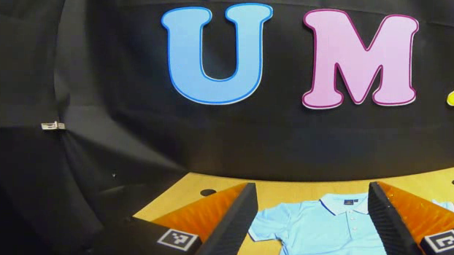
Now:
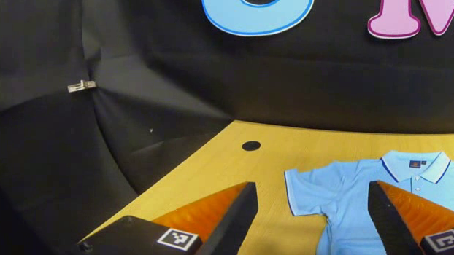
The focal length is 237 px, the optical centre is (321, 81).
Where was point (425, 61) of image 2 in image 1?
[348, 124]
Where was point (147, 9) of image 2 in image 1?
[118, 65]
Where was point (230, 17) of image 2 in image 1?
[192, 87]
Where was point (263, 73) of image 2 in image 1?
[218, 134]
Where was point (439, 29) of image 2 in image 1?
[358, 99]
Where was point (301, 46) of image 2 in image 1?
[250, 113]
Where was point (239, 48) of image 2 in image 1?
[197, 112]
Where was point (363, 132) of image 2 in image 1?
[301, 181]
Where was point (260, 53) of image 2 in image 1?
[216, 117]
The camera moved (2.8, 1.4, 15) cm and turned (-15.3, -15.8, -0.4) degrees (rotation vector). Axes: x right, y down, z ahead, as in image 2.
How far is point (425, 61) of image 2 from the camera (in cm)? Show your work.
Match in image 1: (348, 124)
Lens distortion: too large to triangulate
Estimated depth ≈ 49.3 cm
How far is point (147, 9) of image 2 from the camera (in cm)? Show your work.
Match in image 1: (118, 65)
Lens distortion: too large to triangulate
Estimated depth ≈ 53.2 cm
